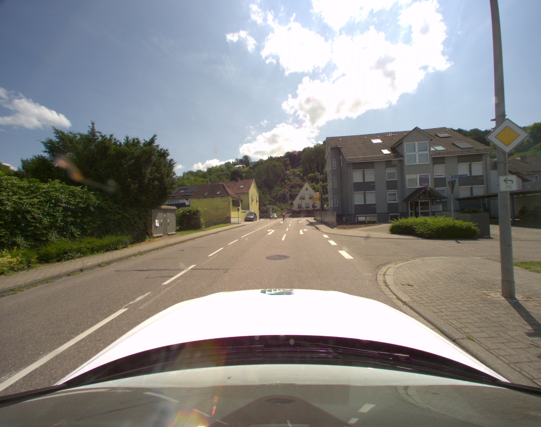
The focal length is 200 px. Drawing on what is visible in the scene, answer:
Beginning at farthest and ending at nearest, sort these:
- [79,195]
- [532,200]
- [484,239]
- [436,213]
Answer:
[532,200], [436,213], [484,239], [79,195]

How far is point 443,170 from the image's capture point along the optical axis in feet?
75.4

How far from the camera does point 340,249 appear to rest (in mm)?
8247

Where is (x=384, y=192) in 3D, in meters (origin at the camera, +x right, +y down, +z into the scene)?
(13.00, -2.28, 23.83)

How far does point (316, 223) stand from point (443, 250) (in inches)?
704

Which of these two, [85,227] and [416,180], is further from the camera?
[416,180]

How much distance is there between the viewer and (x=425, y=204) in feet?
78.5

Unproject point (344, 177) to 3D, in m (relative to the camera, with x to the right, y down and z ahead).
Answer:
(9.15, -4.48, 26.53)

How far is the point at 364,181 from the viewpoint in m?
24.1

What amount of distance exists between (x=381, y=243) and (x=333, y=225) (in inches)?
392

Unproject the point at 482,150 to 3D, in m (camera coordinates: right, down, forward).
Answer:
(22.66, -6.61, 22.01)

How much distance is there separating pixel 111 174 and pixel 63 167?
1724mm

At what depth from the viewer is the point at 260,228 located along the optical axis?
21.4 metres

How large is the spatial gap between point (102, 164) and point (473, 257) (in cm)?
1602

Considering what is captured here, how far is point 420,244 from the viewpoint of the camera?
30.0 feet

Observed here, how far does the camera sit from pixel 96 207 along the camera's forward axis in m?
9.19

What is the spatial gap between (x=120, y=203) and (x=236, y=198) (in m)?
25.5

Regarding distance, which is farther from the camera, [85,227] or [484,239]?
[484,239]

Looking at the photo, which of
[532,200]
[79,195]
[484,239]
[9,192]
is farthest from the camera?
[532,200]

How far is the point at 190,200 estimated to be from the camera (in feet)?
140

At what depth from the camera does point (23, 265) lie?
6.18m

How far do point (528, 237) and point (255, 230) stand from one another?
1701cm

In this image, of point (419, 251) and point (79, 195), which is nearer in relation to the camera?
point (419, 251)
